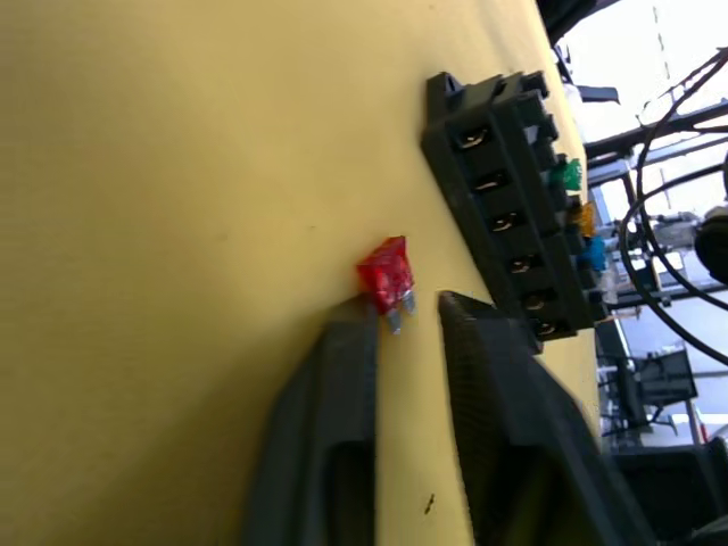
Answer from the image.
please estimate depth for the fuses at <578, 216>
It's about 158 millimeters away.

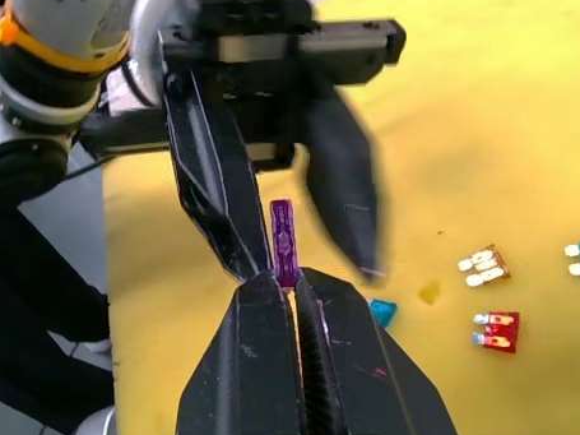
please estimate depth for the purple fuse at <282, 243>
It's about 103 millimeters away.

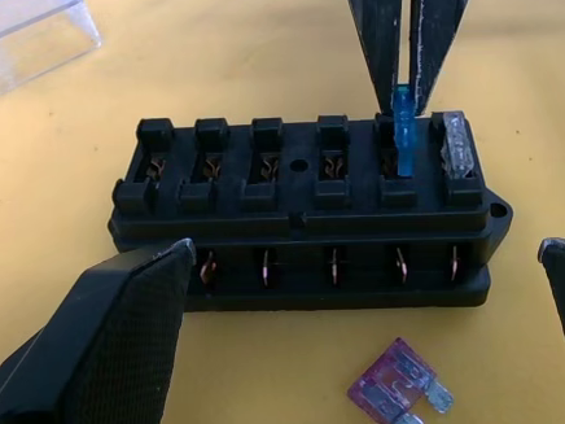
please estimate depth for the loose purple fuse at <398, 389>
It's about 115 millimeters away.

